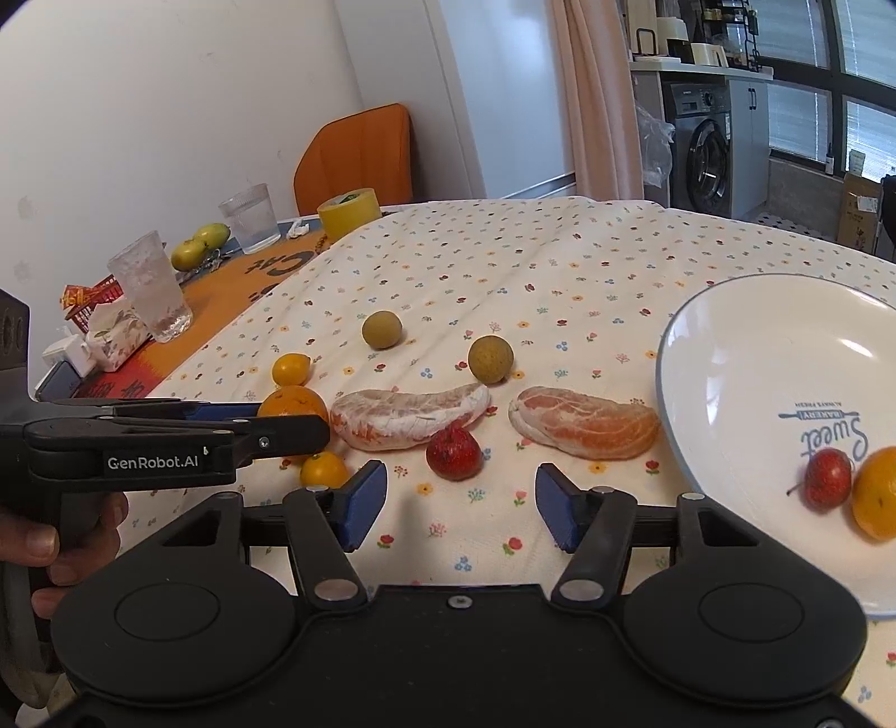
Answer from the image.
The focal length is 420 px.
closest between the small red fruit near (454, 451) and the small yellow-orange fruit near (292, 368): the small red fruit
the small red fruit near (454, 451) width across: 0.9 inches
